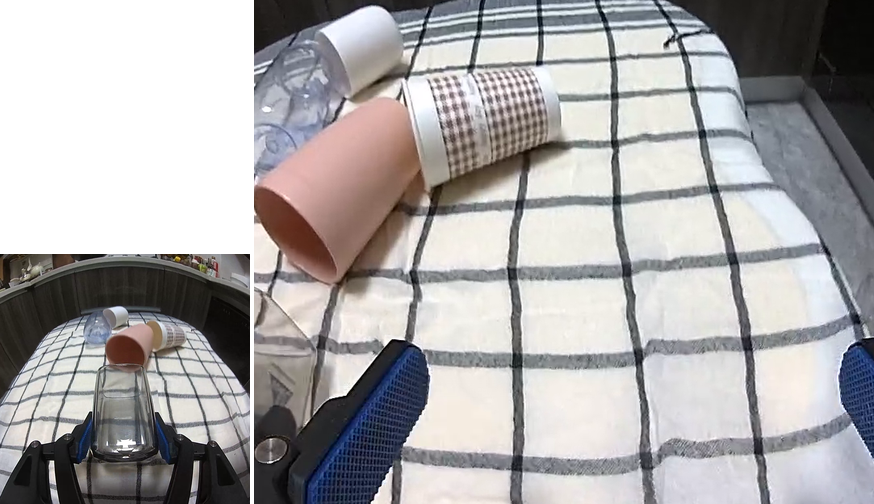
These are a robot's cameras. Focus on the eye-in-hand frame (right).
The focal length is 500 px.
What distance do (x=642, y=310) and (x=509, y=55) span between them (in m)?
0.274

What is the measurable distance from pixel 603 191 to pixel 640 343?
105 mm

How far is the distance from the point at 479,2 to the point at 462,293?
37.0 cm

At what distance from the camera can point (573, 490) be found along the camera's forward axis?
19.7 cm

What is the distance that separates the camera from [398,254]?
28.9 cm

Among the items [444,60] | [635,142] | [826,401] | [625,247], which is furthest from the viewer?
[444,60]

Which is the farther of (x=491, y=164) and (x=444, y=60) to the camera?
(x=444, y=60)

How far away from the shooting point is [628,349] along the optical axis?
236mm

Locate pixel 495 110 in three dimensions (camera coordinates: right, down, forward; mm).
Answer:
(-42, -82, 285)

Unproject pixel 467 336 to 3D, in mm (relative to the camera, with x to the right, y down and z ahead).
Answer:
(-50, 44, 251)

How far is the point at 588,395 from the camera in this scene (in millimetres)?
224

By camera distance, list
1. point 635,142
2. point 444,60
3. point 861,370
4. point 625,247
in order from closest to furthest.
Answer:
point 861,370 → point 625,247 → point 635,142 → point 444,60

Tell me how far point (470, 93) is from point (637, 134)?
11.9 cm

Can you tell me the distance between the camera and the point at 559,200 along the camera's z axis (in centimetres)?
30.1

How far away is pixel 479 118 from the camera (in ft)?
0.924

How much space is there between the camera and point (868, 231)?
2.633 feet

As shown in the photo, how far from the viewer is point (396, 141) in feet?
0.927

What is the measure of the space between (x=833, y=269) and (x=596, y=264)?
132 millimetres

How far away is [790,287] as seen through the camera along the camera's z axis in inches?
9.60

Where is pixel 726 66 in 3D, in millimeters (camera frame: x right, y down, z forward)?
(132, -152, 373)

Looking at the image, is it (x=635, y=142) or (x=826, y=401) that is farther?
(x=635, y=142)

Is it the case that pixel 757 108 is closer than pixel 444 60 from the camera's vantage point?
No

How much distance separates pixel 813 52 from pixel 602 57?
29.75 inches
